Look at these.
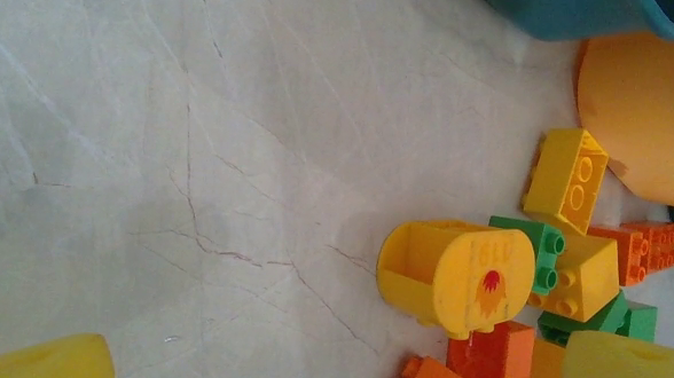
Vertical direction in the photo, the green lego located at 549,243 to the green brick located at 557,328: down.
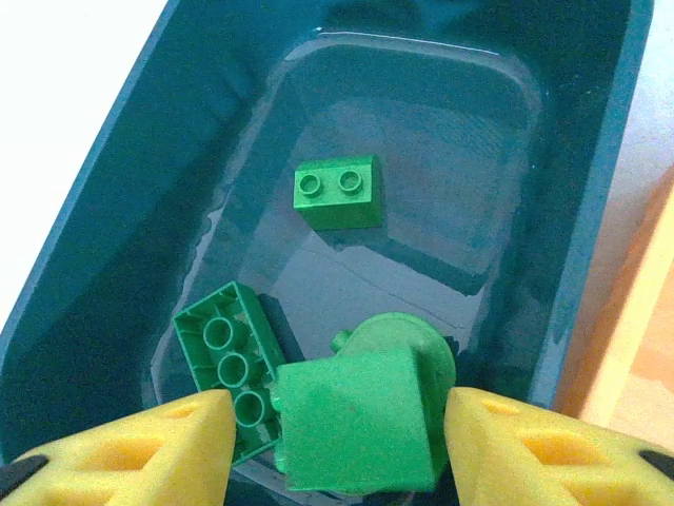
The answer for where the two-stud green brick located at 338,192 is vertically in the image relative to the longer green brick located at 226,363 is up.
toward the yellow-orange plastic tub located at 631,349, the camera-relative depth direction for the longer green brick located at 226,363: closer
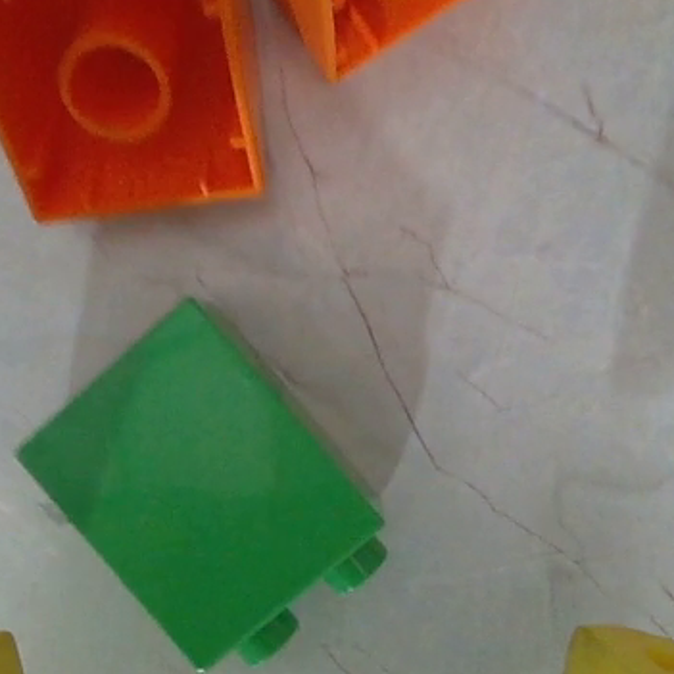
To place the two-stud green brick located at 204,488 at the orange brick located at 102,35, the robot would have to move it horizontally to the left in the image.
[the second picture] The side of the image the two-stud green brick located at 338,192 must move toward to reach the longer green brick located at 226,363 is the left.
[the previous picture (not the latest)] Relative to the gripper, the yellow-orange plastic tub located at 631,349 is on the right.
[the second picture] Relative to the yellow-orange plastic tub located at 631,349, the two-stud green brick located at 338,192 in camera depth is farther.
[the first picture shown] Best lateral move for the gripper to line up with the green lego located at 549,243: right.
